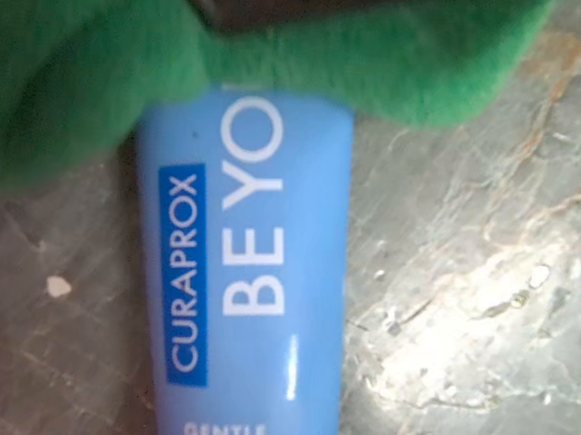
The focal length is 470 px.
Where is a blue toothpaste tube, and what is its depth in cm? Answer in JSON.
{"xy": [249, 299], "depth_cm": 7.1}
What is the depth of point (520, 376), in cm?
9.5
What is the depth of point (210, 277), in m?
0.071
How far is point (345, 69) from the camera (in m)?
0.071
